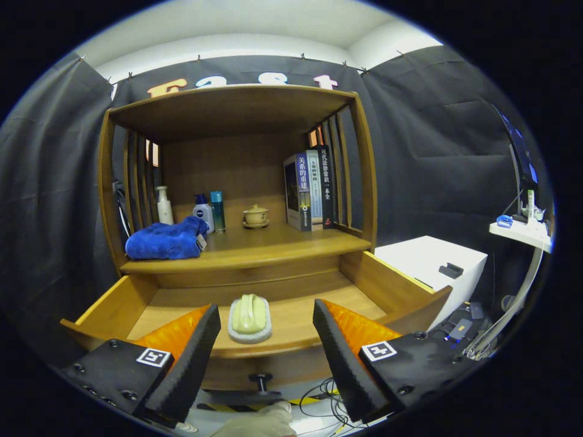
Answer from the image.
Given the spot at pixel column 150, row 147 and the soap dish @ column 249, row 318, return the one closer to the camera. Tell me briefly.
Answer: The soap dish @ column 249, row 318, I think.
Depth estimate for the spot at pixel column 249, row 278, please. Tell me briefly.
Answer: Depth: 18.7 in.
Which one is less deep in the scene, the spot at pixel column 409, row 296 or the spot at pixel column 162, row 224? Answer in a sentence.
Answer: The spot at pixel column 409, row 296 is closest.
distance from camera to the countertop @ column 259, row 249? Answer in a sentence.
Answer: It's about 16.6 in away.
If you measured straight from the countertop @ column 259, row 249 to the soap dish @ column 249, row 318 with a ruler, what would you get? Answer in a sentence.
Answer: It comes to 6.9 in.
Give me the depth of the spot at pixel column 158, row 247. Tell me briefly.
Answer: About 13.0 in.
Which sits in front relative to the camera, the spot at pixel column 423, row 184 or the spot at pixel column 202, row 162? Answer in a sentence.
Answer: The spot at pixel column 202, row 162 is nearer the lens.
